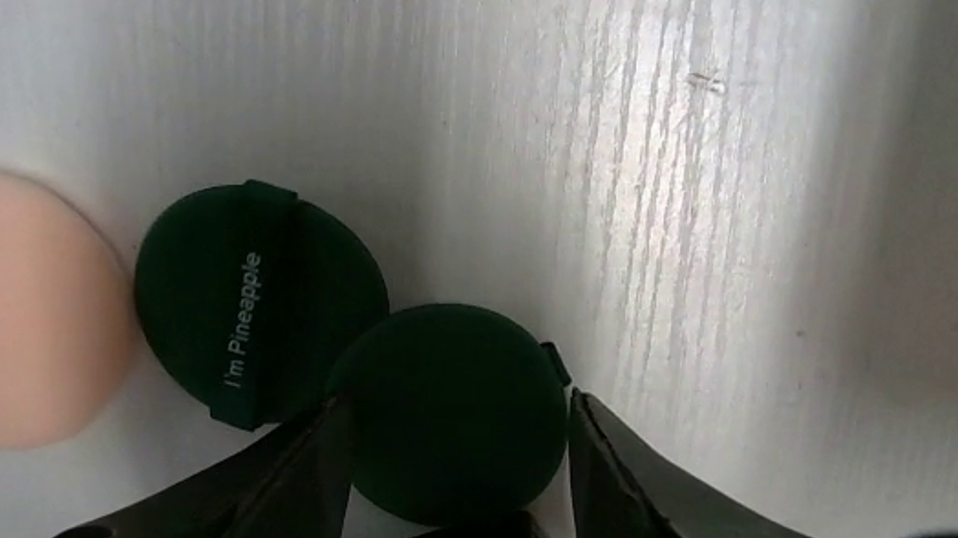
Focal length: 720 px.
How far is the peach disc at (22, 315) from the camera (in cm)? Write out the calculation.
Real size: about 5.7 cm
Endpoints: (22, 176), (22, 447)
Apparent size = 447 - 176 = 271 px
Depth = focal length * real size / apparent size = 720 * 5.7 / 271 = 15.1 cm
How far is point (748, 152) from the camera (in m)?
0.146
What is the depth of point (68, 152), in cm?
14.4
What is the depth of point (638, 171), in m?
0.147
